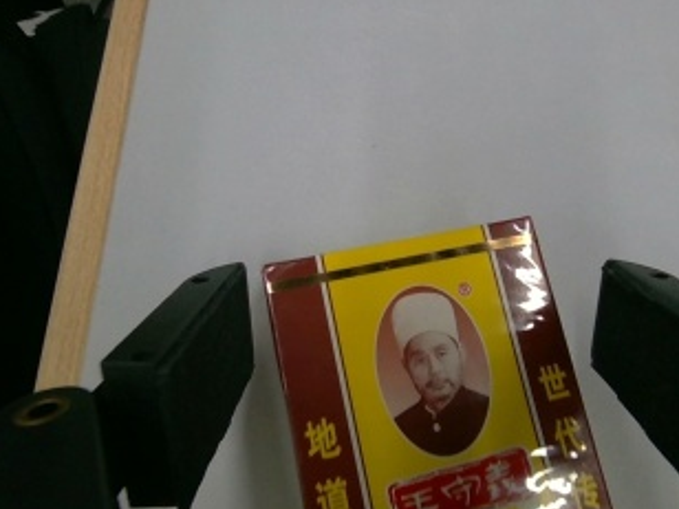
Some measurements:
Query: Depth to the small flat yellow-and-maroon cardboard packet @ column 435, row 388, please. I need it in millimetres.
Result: 94 millimetres
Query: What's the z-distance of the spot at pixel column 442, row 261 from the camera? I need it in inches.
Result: 4 inches
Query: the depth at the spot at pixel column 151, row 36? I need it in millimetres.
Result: 136 millimetres
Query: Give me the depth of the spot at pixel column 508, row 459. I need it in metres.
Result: 0.09 metres
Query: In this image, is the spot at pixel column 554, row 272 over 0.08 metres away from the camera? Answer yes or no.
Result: Yes
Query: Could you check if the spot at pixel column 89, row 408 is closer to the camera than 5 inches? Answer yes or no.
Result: Yes
